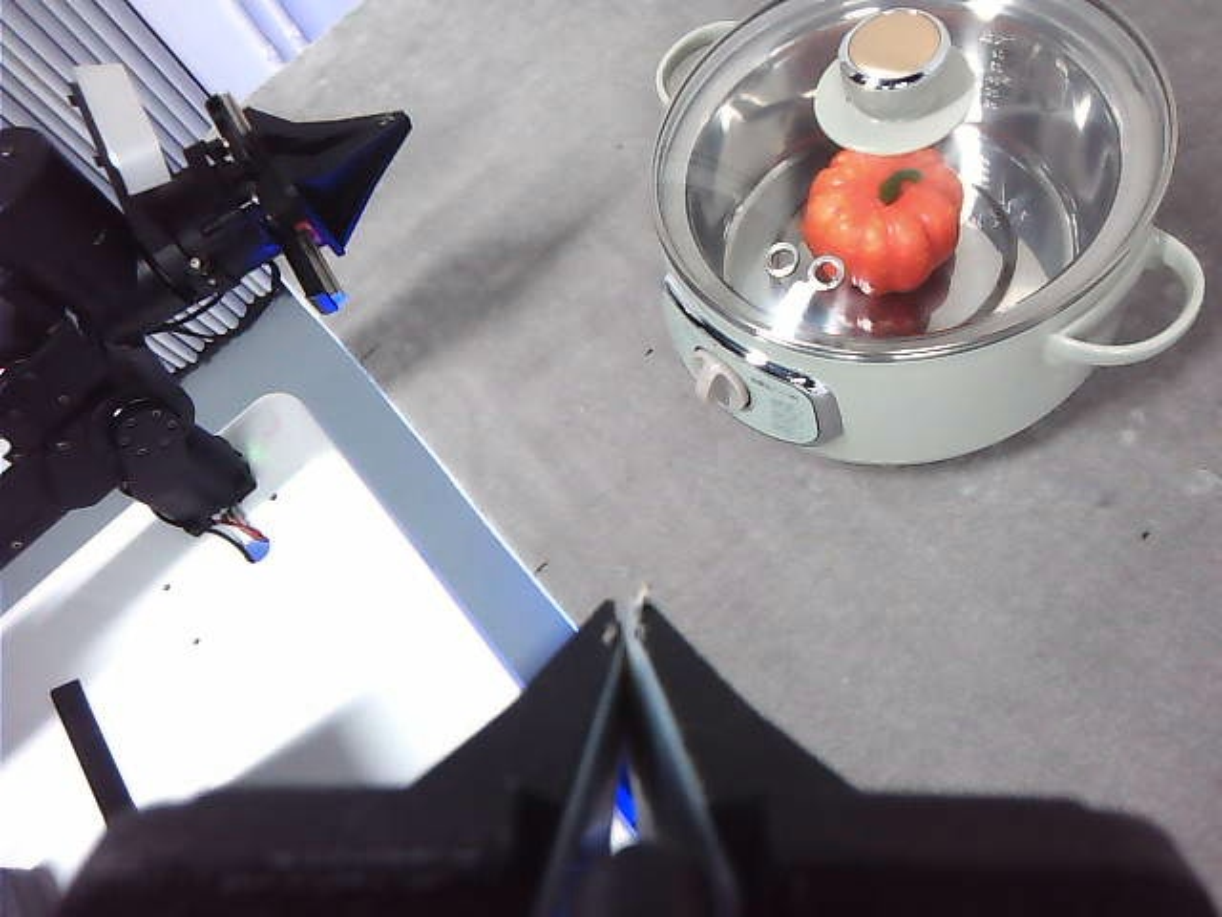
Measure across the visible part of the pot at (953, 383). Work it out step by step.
Real span ~ 23.0 cm
Opposite edges: (657, 233), (1169, 233)
Span in the image = 1169 - 657 = 512 px
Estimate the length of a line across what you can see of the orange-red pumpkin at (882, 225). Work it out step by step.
Real span ~ 8.2 cm
Opposite edges: (799, 225), (959, 225)
Span in the image = 959 - 799 = 160 px
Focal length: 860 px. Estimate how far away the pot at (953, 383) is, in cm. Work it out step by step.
Depth = focal length * real span / span in the image = 860 * 23.0 / 512 = 38.6 cm
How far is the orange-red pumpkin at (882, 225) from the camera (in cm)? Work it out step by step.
Depth = focal length * real span / span in the image = 860 * 8.2 / 160 = 44.1 cm
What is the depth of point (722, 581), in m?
0.493
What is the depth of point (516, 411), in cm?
57.5
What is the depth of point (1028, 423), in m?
0.447
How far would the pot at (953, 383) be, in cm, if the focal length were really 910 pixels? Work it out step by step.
Depth = focal length * real span / span in the image = 910 * 23.0 / 512 = 40.9 cm
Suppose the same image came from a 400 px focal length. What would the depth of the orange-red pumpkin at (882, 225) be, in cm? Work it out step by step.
Depth = focal length * real span / span in the image = 400 * 8.2 / 160 = 20.5 cm
